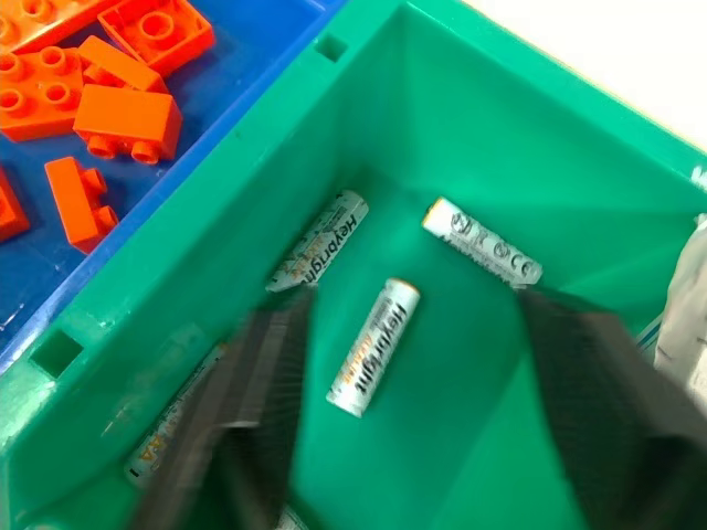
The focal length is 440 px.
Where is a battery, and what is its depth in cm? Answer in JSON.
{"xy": [359, 375], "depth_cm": 15.6}
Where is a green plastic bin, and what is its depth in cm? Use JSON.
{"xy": [415, 104], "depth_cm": 13.8}
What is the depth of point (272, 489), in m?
0.066
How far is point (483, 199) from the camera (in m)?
0.163
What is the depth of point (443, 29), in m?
0.108
